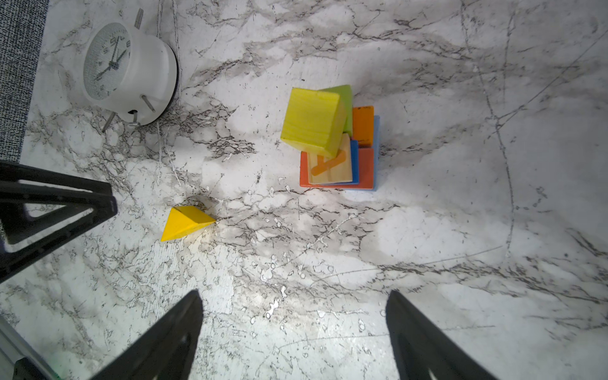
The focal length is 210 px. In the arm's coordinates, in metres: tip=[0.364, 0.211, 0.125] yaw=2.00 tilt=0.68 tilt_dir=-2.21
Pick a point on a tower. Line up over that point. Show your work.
Tower: at (332, 144)
Spot straight below the gripper: (335, 255)
Offset right in the picture: about 0.014 m
Offset up in the picture: about 0.075 m
Picture right, in the arm's axes = (cos(yaw), sin(yaw)) = (cos(2.00), sin(2.00)) = (-0.416, 0.909)
Picture up, in the arm's axes = (-sin(yaw), cos(yaw)) = (-0.909, -0.416)
Move = offset right * picture right + offset up * picture up = 0.014 * (-0.416, 0.909) + 0.075 * (-0.909, -0.416) = (-0.074, -0.018) m
New position = tip + move = (0.364, 0.211) + (-0.074, -0.018) = (0.290, 0.193) m
Length of the move = sqrt((-0.074)^2 + (-0.018)^2) = 0.076 m
Already lined up (within 0.02 m)? 0.076 >= 0.02, so no
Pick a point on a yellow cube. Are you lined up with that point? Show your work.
Yellow cube: at (312, 121)
Spot straight below the gripper: (335, 255)
Offset right in the picture: about 0.005 m, after correcting for the viewing angle (in raw pixels, the point is left of the landing spot)
Offset up in the picture: about 0.085 m
Picture right, in the arm's axes = (cos(yaw), sin(yaw)) = (cos(2.00), sin(2.00)) = (-0.416, 0.909)
Picture up, in the arm's axes = (-sin(yaw), cos(yaw)) = (-0.909, -0.416)
Move = offset right * picture right + offset up * picture up = 0.005 * (-0.416, 0.909) + 0.085 * (-0.909, -0.416) = (-0.079, -0.031) m
New position = tip + move = (0.364, 0.211) + (-0.079, -0.031) = (0.285, 0.180) m
Length of the move = sqrt((-0.079)^2 + (-0.031)^2) = 0.085 m
Lined up (within 0.02 m)? 0.085 >= 0.02, so no
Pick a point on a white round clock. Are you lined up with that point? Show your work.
White round clock: at (128, 72)
Spot straight below the gripper: (335, 255)
Offset right in the picture: about -0.218 m
Offset up in the picture: about 0.184 m
Picture right, in the arm's axes = (cos(yaw), sin(yaw)) = (cos(2.00), sin(2.00)) = (-0.416, 0.909)
Picture up, in the arm's axes = (-sin(yaw), cos(yaw)) = (-0.909, -0.416)
Move = offset right * picture right + offset up * picture up = -0.218 * (-0.416, 0.909) + 0.184 * (-0.909, -0.416) = (-0.077, -0.275) m
New position = tip + move = (0.364, 0.211) + (-0.077, -0.275) = (0.287, -0.064) m
Length of the move = sqrt((-0.077)^2 + (-0.275)^2) = 0.286 m
Lined up (within 0.02 m)? 0.286 >= 0.02, so no
